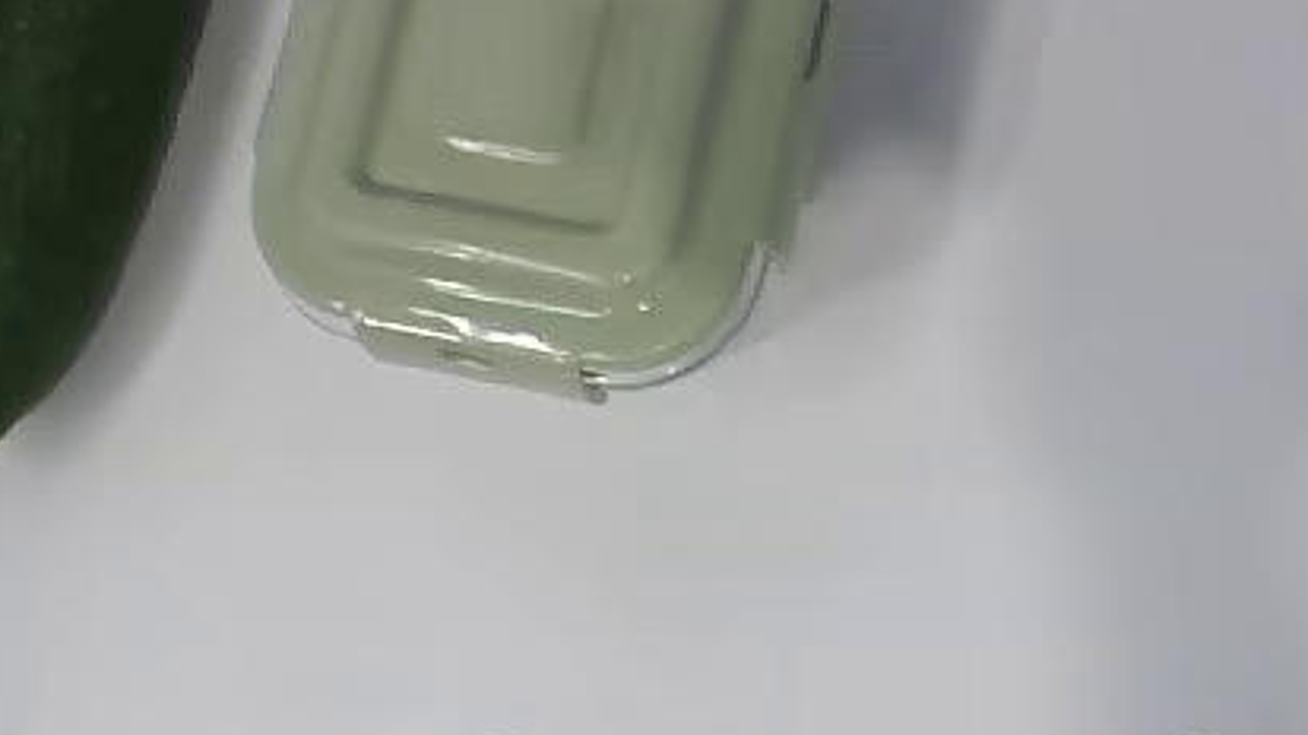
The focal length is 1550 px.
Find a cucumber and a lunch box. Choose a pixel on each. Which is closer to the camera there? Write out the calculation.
Cucumber: pixel (49, 137), depth ≈ 33.1 cm
Lunch box: pixel (571, 102), depth ≈ 28.6 cm
Depths: 28.6 < 33.1
Answer: lunch box
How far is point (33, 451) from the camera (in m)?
0.362
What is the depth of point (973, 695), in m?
0.321
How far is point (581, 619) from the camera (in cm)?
33.7
